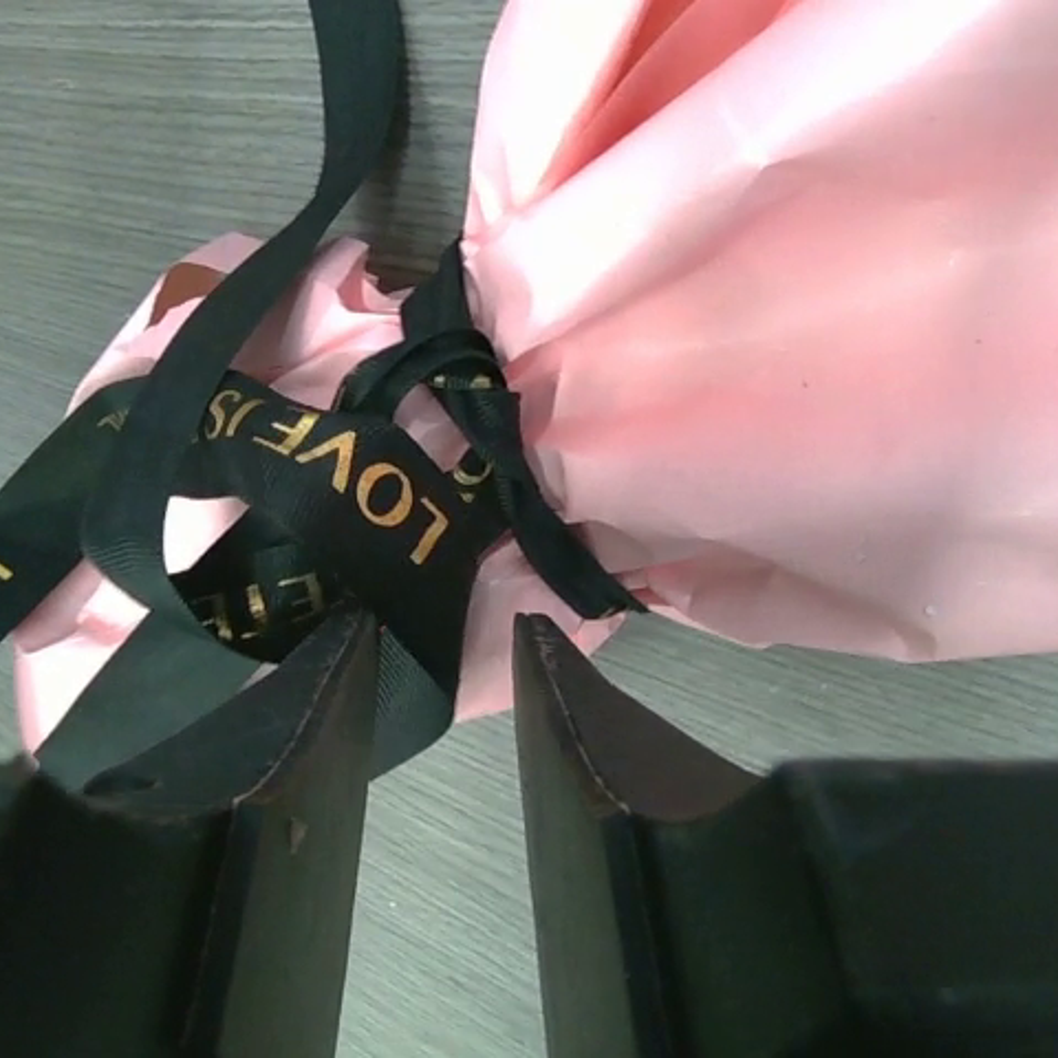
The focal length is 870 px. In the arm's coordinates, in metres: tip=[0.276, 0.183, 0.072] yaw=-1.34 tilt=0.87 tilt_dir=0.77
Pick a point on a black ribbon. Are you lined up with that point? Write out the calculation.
Black ribbon: at (369, 497)
Going straight down, the gripper lands at: (441, 632)
Offset right in the image ≈ -0.006 m
Offset up in the image ≈ 0.024 m
Image right, in the arm's axes = (cos(yaw), sin(yaw)) = (cos(-1.34), sin(-1.34)) = (0.229, -0.973)
Image up, in the arm's axes = (-sin(yaw), cos(yaw)) = (0.973, 0.229)
Move = offset right · image right + offset up · image up = -0.006 · (0.229, -0.973) + 0.024 · (0.973, 0.229) = (0.022, 0.011) m
New position = tip + move = (0.276, 0.183) + (0.022, 0.011) = (0.298, 0.194) m
Distance to move = √(0.022² + 0.011²) = 0.025 m
Lined up (within 0.02 m)? 0.025 ≥ 0.02, so no
